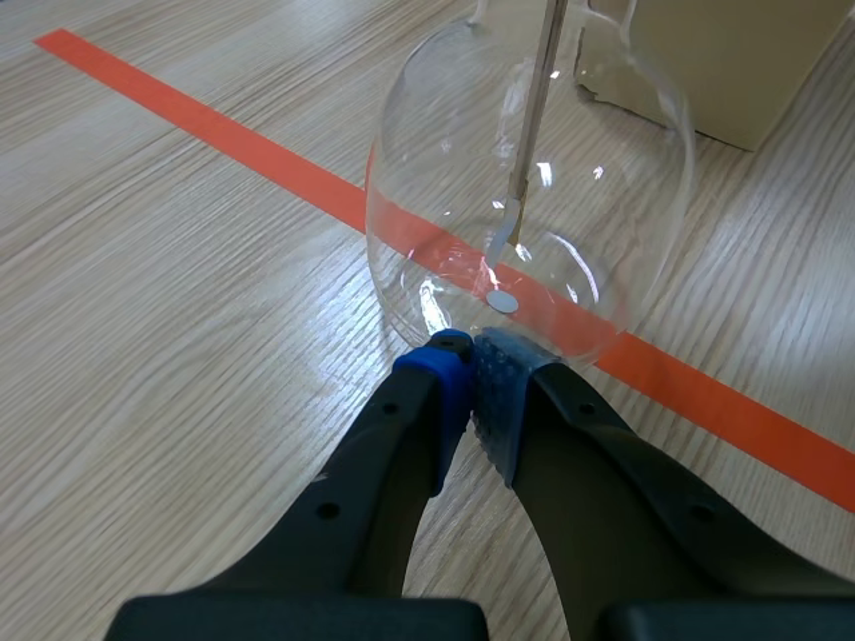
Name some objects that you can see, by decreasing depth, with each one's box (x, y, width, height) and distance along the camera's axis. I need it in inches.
cardboard box: [576, 0, 276, 150]; 8.9 in
red tape strip: [36, 29, 819, 482]; 6.4 in

